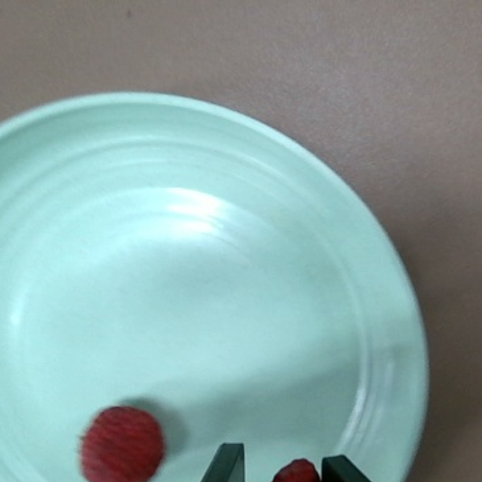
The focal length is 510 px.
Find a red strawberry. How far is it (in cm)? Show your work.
Location: (122, 452)
Opposite edges: (81, 450), (164, 450)
Size in the image = 164 − 81 = 83 px
True size ≈ 2.9 cm
Distance from the camera = focal length × true size / size in the image = 510 × 2.9 / 83 = 17.8 cm
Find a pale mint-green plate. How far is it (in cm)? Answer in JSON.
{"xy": [151, 251], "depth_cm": 19.5}
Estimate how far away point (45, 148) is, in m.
0.177
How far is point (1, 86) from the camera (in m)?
0.191
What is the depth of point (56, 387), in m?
0.203
